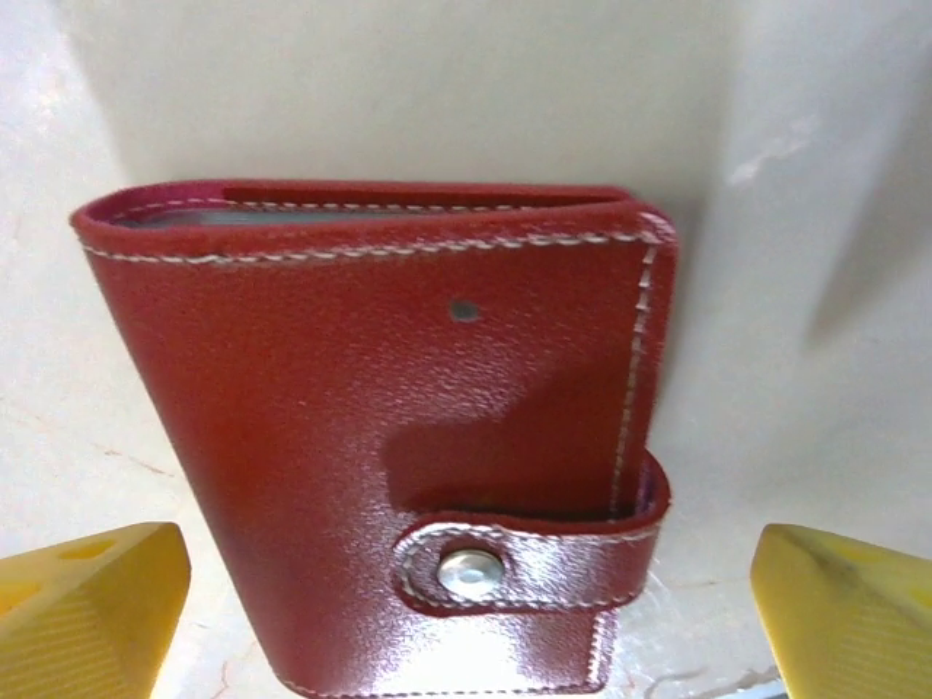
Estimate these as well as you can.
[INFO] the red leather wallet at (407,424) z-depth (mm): 73
